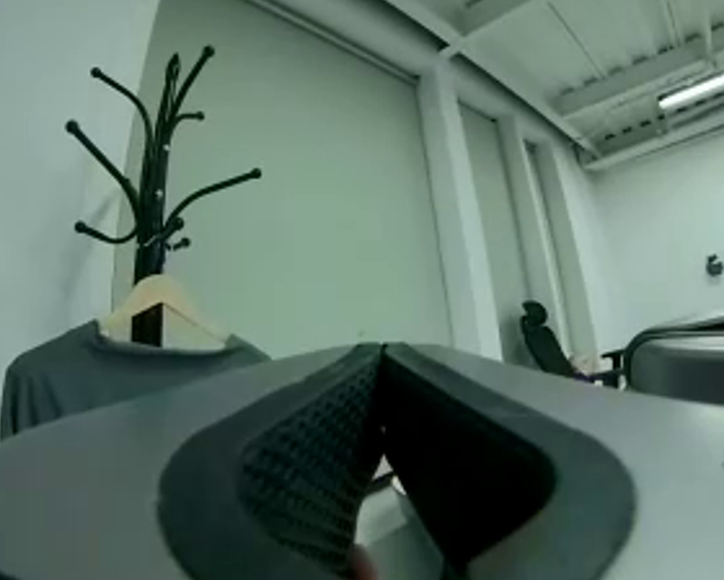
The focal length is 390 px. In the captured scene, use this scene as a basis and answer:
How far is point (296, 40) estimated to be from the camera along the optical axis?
149.9 centimetres

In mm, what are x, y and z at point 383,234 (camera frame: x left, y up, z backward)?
(-100, 248, -1775)

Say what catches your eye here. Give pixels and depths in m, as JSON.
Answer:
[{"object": "black coat rack", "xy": [148, 177], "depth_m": 0.667}]

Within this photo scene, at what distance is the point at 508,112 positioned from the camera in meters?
2.729

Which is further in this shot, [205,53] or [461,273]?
[461,273]

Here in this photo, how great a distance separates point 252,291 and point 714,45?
12.174 feet

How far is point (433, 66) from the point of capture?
6.609 ft

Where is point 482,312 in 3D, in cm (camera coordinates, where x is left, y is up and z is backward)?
(-60.1, -12.7, -198.3)

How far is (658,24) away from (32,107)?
3.594 metres

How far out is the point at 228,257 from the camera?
1.253 meters

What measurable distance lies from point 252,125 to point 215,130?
0.507 ft

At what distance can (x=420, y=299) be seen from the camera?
1906mm

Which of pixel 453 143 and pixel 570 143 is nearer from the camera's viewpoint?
pixel 453 143

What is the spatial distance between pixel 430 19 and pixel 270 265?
156.3cm

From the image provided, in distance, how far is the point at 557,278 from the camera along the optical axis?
3.342 m

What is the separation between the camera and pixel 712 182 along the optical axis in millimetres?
3333

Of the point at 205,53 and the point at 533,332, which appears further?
the point at 533,332

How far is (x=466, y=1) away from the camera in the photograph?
180.6 cm
